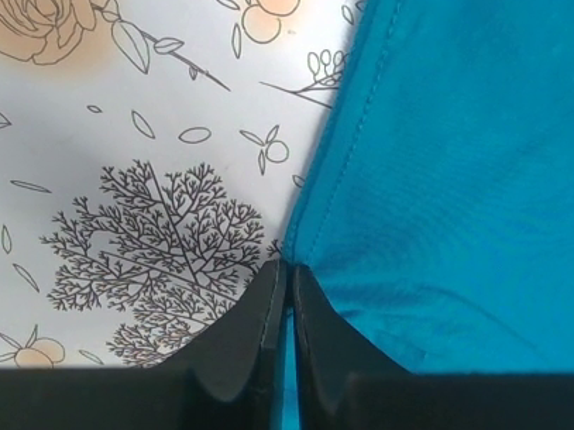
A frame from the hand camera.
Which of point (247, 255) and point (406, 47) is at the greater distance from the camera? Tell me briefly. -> Point (247, 255).
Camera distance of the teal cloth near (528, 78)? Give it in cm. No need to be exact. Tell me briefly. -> Estimated at 13 cm.
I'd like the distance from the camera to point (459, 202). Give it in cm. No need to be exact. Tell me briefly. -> 14 cm or so.
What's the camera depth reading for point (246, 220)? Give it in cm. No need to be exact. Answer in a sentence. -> It's roughly 14 cm from the lens.
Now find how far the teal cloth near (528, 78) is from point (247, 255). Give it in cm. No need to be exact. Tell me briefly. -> Best guess: 8 cm.
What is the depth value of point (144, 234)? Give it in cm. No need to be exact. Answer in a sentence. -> That's 14 cm.
